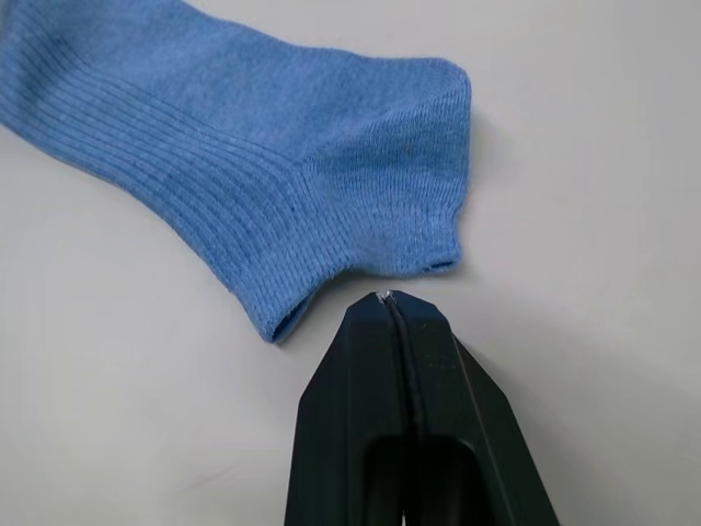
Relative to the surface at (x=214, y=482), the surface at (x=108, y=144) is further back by 3.0 centimeters.
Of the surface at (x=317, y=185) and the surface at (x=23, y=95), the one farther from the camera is the surface at (x=23, y=95).
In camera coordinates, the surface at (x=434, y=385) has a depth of 6.2 centimeters.
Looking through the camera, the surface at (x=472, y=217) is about 11.7 centimeters away.
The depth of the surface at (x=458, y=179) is 11.5 centimeters.
